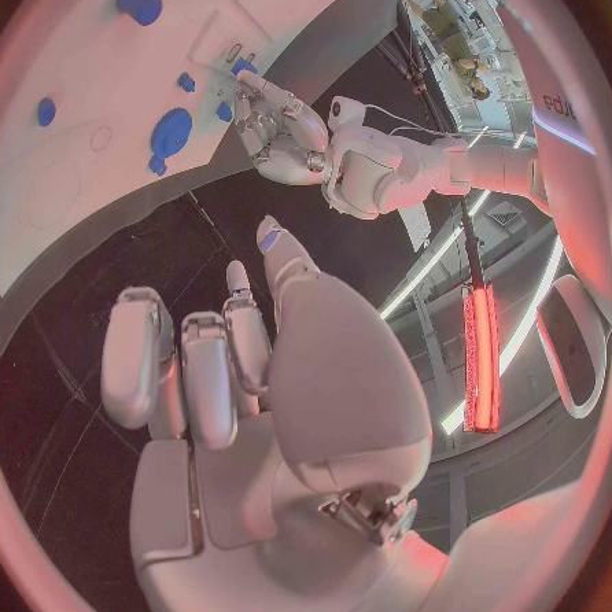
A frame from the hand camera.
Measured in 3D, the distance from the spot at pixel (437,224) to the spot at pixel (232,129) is 145 cm.
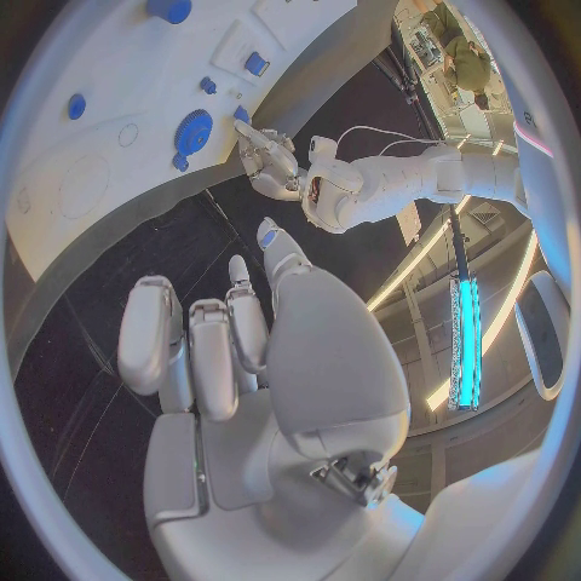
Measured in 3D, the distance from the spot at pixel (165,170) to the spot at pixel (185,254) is 69 cm.
